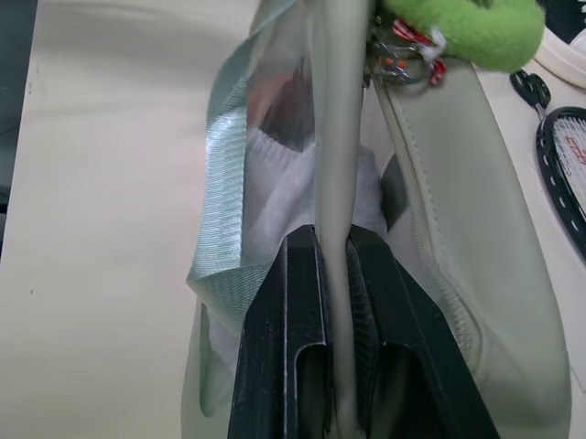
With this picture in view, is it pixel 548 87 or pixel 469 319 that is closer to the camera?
pixel 469 319

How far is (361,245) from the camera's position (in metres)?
0.07

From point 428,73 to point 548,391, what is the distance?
0.08 meters

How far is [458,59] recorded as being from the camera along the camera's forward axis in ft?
0.33

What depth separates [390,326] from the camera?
60 millimetres

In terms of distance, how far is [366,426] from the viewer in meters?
0.07

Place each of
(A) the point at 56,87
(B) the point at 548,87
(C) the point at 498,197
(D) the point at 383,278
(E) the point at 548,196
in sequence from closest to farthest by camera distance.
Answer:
(D) the point at 383,278 → (C) the point at 498,197 → (A) the point at 56,87 → (E) the point at 548,196 → (B) the point at 548,87

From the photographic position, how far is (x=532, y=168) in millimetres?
399

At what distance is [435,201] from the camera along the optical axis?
0.307 feet

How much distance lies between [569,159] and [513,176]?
423 millimetres

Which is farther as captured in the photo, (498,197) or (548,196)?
(548,196)

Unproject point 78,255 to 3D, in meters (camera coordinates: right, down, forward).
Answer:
(-0.123, 0.022, 0.209)

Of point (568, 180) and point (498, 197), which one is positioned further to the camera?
point (568, 180)

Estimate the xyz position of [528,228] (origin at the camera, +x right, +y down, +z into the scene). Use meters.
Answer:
(0.057, 0.002, 0.086)

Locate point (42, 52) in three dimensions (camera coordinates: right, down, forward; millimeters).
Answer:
(-194, -130, 282)

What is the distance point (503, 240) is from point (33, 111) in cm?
29.5

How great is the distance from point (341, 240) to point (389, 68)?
5.3 centimetres

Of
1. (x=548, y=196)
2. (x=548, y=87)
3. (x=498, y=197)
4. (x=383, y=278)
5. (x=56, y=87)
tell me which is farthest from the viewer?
(x=548, y=87)

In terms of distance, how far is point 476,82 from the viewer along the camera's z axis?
0.10m

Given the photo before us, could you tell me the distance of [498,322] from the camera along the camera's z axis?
7.9 cm

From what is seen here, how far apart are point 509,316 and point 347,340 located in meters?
0.04

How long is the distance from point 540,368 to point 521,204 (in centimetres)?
3.8

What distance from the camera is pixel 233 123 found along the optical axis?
171mm
